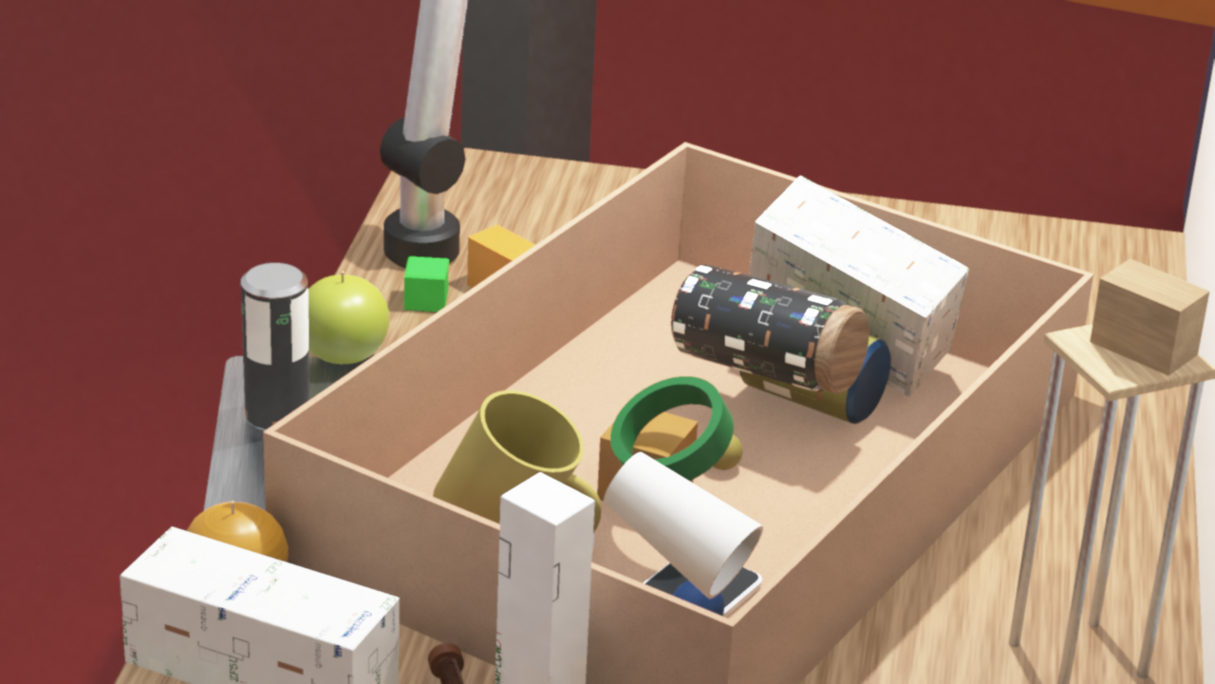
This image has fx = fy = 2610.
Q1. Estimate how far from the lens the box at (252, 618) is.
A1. ~1.80 metres

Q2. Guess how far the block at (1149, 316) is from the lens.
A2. ~1.76 metres

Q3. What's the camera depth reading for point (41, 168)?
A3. ~4.23 metres

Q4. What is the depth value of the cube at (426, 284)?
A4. ~2.30 metres

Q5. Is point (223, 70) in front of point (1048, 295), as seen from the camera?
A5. no

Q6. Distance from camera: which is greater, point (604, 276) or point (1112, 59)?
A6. point (1112, 59)

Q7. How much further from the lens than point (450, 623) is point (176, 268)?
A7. ~2.08 metres

